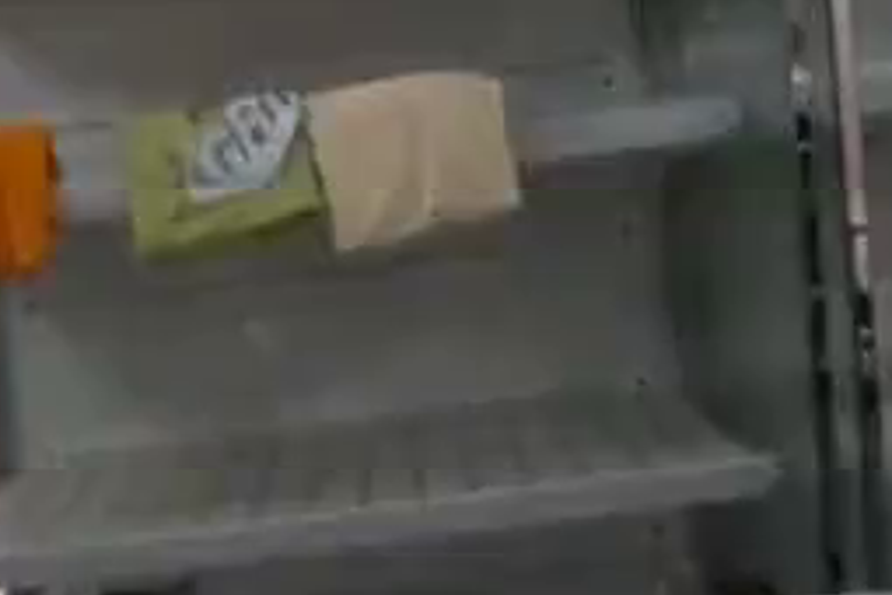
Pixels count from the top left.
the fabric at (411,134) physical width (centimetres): 18
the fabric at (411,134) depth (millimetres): 1144
